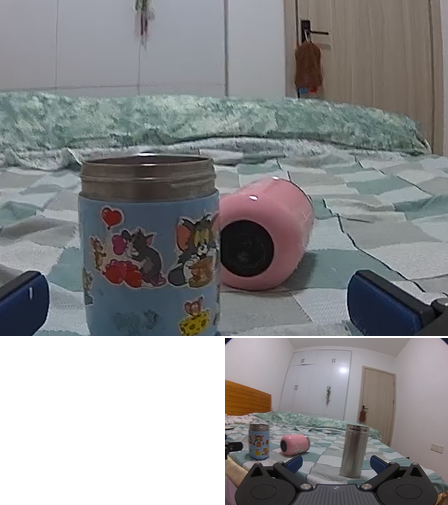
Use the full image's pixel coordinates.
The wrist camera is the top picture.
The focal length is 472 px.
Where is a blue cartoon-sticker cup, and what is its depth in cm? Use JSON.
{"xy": [150, 259], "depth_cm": 24.0}
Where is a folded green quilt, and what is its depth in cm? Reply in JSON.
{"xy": [139, 124], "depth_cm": 119.4}
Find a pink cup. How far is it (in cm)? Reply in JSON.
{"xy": [265, 237], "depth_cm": 35.4}
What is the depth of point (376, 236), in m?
0.503
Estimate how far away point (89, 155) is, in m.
1.092
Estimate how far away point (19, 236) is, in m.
0.498
